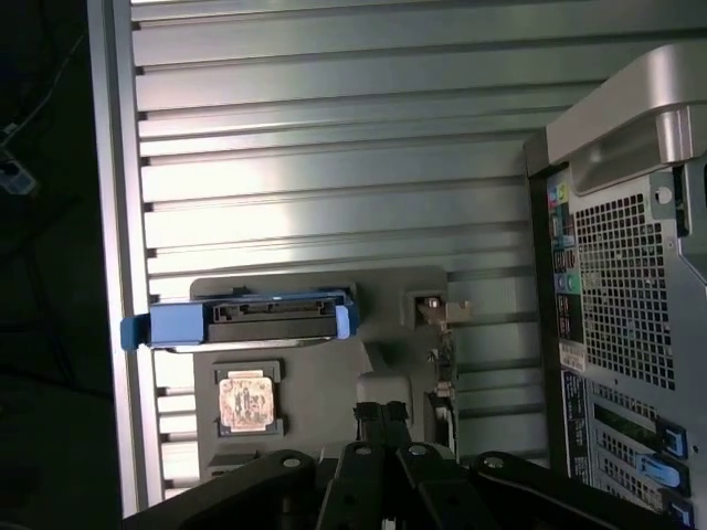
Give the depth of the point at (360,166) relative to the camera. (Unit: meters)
0.372

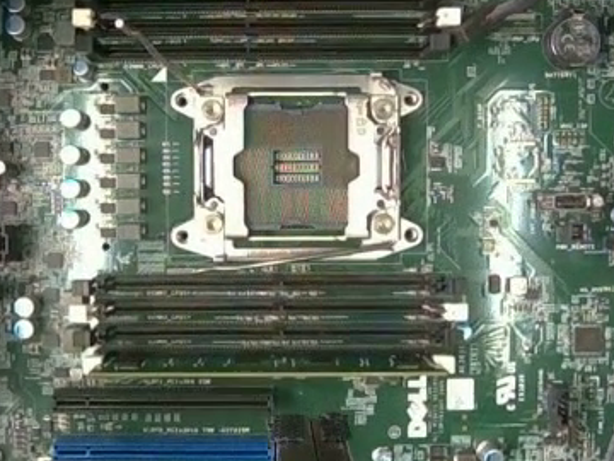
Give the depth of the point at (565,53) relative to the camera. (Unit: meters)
0.281

